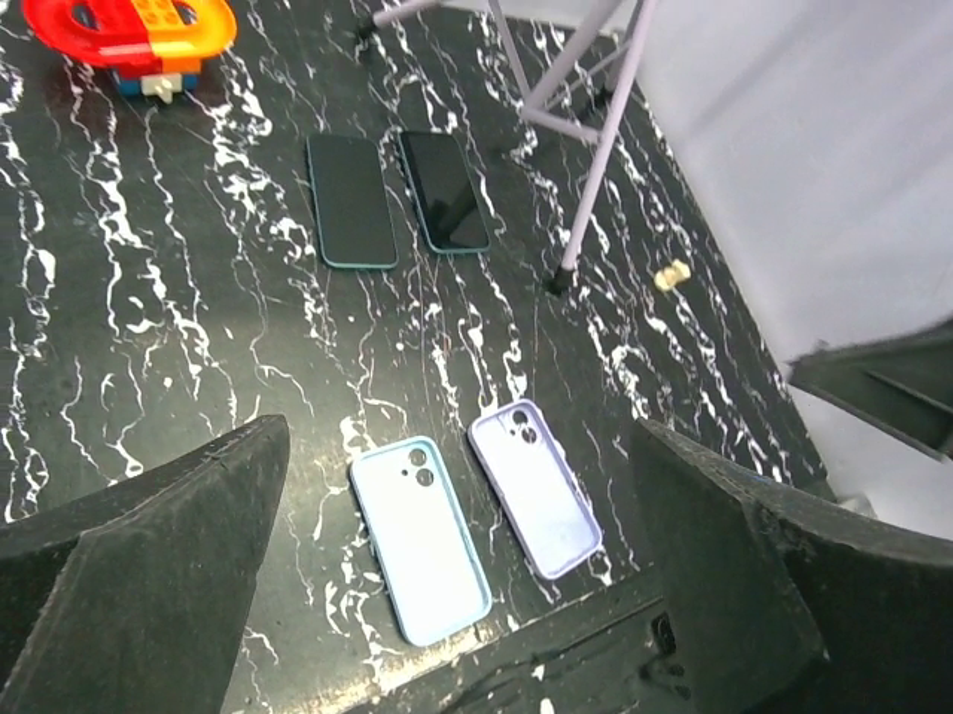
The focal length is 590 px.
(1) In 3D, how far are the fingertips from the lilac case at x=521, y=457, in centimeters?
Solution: 39.0 cm.
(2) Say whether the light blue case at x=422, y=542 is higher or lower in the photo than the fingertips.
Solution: Lower.
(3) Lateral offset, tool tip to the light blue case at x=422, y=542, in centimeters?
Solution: Left 3.3 cm.
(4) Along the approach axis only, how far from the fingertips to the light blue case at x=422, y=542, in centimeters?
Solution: 10.5 cm.
